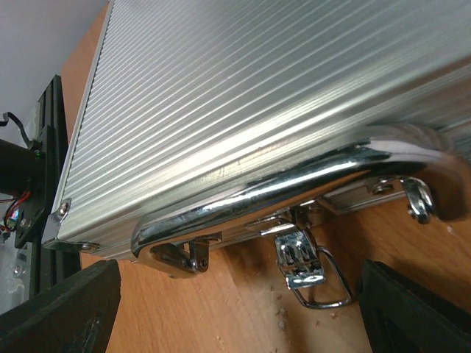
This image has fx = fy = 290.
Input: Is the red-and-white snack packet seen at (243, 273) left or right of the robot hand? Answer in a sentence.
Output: I don't see the red-and-white snack packet anywhere in the frame.
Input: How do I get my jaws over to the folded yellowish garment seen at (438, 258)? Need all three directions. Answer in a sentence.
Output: I can't find the folded yellowish garment in this picture.
